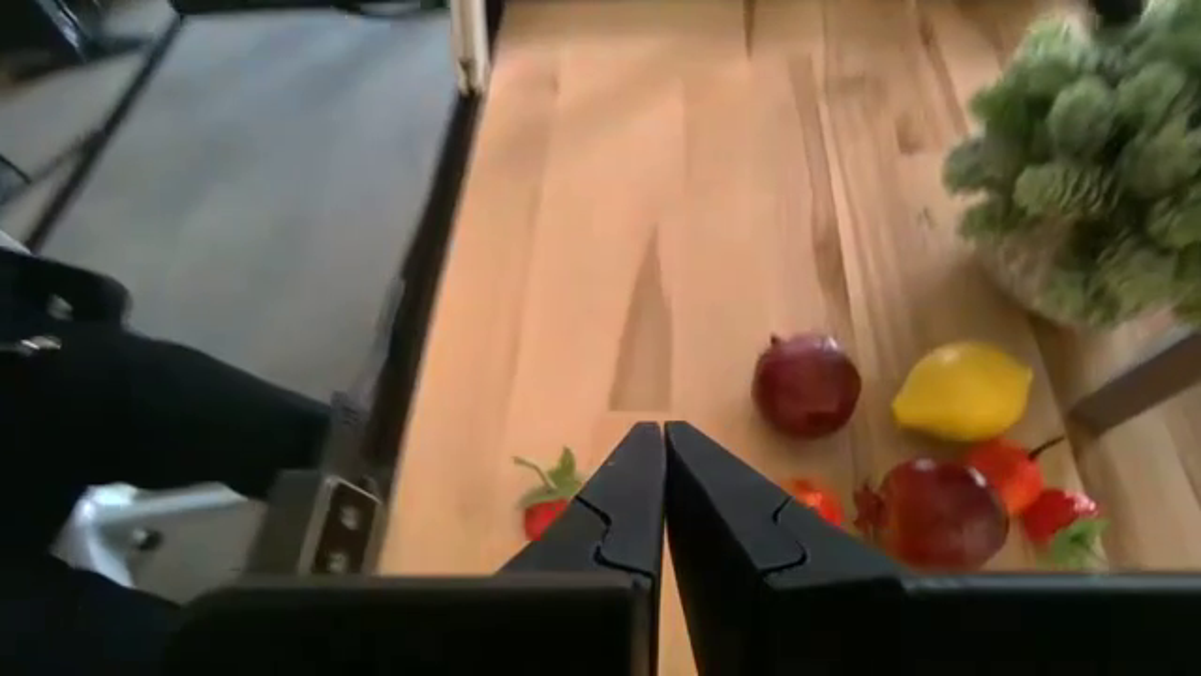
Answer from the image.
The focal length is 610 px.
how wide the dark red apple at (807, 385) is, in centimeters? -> 5 cm
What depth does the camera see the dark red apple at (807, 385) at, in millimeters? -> 257 mm
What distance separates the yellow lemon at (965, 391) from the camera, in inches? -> 10 in
